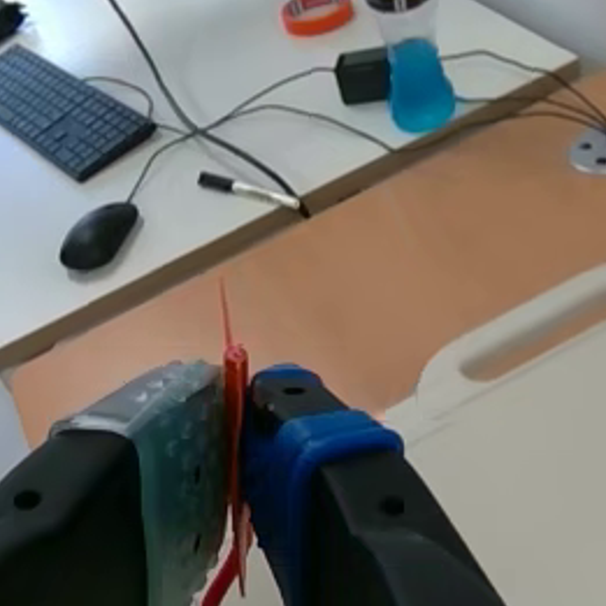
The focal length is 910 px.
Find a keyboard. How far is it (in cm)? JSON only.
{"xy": [75, 126], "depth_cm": 110.5}
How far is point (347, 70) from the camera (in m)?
0.980
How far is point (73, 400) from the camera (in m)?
0.810
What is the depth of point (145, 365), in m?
0.815
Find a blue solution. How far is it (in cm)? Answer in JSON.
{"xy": [421, 103], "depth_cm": 93.4}
